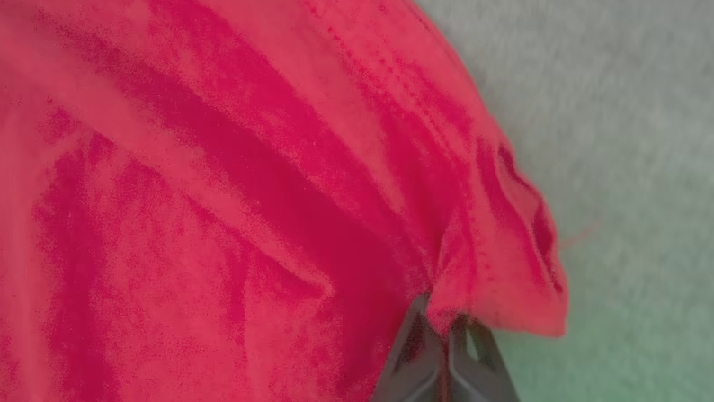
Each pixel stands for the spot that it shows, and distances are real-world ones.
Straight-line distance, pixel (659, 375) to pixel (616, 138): sixty-one millimetres.
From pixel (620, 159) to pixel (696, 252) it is thirty millimetres.
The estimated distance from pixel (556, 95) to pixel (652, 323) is sixty-three millimetres.
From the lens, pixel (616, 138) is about one hundred five millimetres away.
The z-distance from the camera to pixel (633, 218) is one hundred two millimetres.
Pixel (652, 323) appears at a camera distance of ninety-eight millimetres.
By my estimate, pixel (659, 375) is ninety-six millimetres from the camera.
